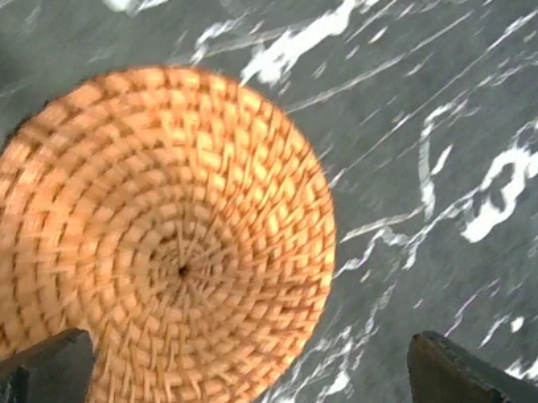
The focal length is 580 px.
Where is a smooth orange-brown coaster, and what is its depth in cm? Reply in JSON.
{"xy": [152, 227], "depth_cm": 15.6}
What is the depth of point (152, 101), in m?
0.149
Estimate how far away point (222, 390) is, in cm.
17.9
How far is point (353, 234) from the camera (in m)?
0.198
